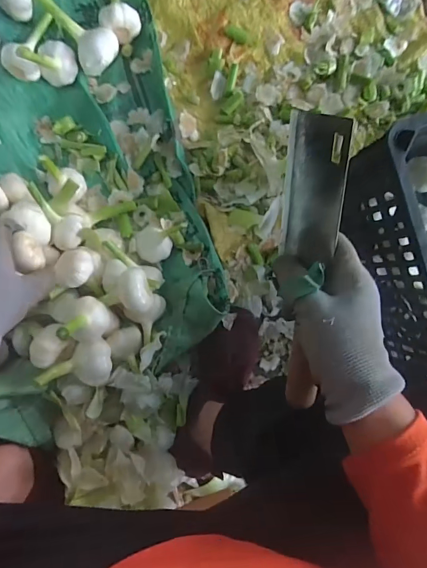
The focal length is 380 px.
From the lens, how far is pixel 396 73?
2.068 ft

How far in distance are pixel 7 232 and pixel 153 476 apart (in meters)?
0.344

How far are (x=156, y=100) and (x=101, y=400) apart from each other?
17.51 inches

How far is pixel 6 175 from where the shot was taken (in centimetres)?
51.8

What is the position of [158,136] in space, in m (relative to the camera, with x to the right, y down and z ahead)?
(-0.082, -0.222, 0.566)

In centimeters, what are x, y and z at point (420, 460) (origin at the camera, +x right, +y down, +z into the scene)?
(13.0, 11.1, 23.6)

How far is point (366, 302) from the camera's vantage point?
270mm

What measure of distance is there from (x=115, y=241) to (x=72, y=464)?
29.7 centimetres

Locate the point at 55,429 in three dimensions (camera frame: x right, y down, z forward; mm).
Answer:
(-205, 190, 488)

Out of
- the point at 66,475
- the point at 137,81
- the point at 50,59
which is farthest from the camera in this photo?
the point at 137,81

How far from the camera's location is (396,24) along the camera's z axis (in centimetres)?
64.0

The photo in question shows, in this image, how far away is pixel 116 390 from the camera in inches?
19.90

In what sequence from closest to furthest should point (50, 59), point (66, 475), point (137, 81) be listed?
point (66, 475)
point (50, 59)
point (137, 81)

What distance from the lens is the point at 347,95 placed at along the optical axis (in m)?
0.623

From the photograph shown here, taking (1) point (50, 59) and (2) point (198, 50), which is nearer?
(1) point (50, 59)

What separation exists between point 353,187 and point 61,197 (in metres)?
0.385

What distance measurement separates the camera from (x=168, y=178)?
56.9cm

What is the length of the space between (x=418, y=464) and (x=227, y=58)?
0.614 metres

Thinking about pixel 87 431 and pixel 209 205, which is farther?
pixel 209 205

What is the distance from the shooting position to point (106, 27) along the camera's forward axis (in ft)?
1.785

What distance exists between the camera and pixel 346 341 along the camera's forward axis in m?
0.251

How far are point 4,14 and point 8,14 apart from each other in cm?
1.5

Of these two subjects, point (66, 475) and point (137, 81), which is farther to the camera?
point (137, 81)
